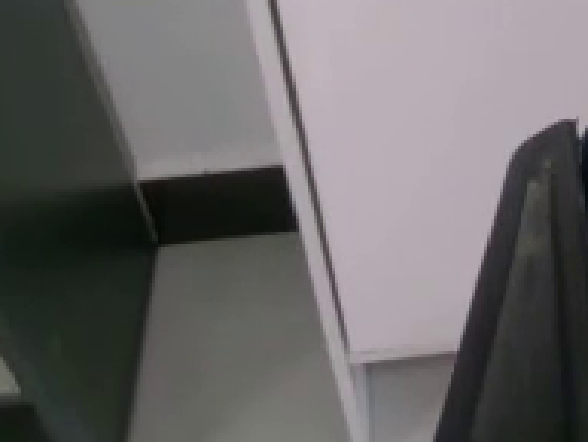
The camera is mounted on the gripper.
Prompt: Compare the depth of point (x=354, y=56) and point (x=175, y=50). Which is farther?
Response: point (x=175, y=50)

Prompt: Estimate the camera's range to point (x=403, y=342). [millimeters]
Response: 646 millimetres

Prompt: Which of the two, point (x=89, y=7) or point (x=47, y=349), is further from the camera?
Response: point (x=89, y=7)

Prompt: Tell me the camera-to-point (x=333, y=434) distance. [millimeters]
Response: 785 millimetres

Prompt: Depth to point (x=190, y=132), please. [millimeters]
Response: 893 millimetres

